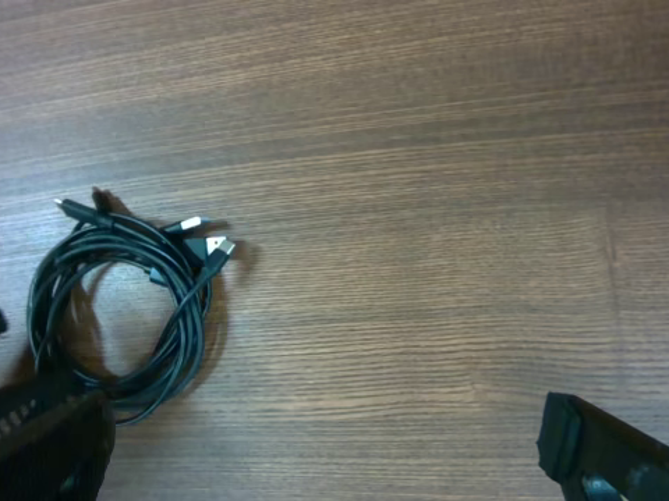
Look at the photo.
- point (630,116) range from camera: 0.25 meters
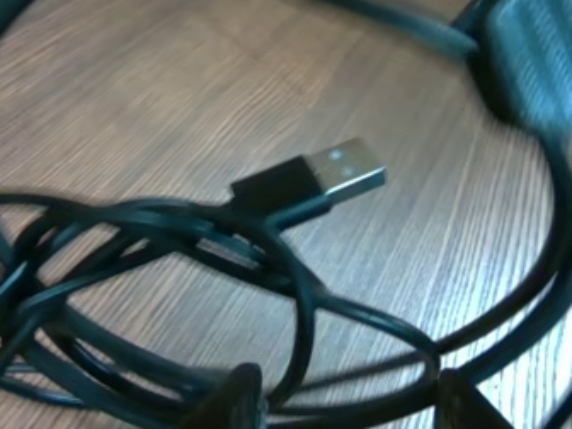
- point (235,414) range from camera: 0.08 meters
